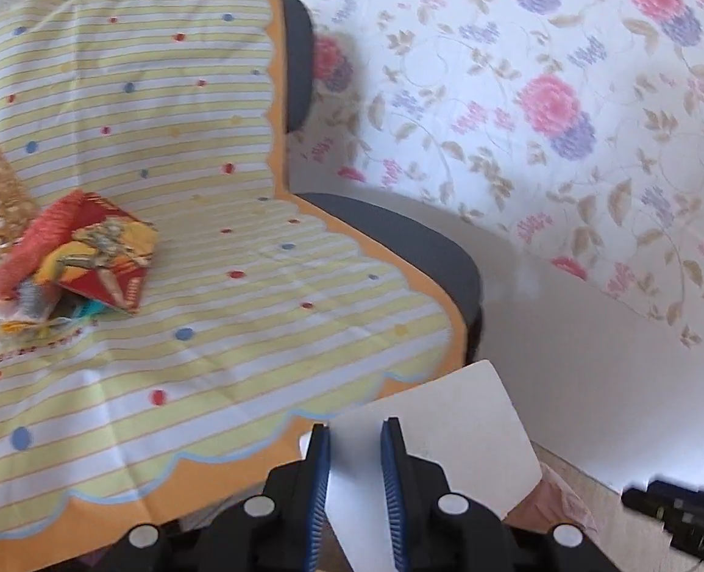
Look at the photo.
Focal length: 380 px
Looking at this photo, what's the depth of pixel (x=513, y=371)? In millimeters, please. 746 mm
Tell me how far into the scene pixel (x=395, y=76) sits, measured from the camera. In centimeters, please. 67.8 cm
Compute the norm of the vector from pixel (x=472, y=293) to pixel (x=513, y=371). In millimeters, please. 468 mm
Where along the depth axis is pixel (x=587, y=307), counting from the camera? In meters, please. 0.605 m
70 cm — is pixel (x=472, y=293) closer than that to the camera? yes
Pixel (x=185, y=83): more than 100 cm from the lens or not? no
